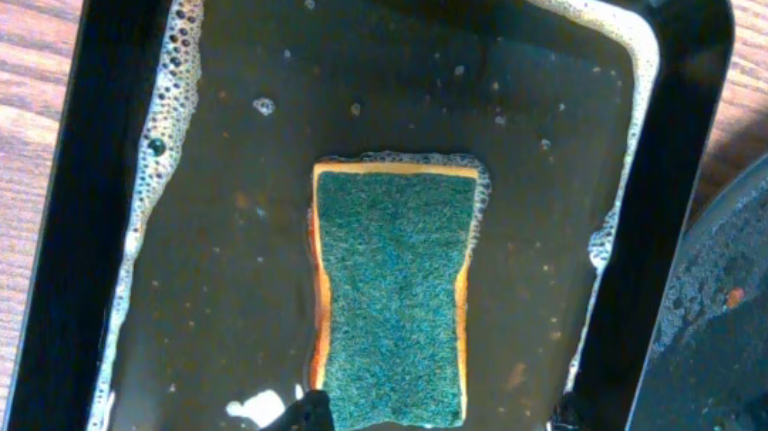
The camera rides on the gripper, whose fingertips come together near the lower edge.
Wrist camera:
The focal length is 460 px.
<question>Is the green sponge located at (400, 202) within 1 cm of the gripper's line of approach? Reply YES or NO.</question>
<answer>NO</answer>
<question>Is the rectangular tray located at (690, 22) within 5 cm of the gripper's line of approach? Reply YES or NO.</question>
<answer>NO</answer>
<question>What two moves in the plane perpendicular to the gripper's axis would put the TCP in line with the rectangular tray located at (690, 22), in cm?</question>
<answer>8.7 cm right / 7.4 cm up</answer>
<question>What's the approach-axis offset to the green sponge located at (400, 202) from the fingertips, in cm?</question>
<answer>6.8 cm</answer>
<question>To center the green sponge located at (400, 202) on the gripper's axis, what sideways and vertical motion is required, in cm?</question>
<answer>1.3 cm left / 2.2 cm up</answer>
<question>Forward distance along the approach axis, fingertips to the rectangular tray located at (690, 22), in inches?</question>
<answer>4.3 in</answer>
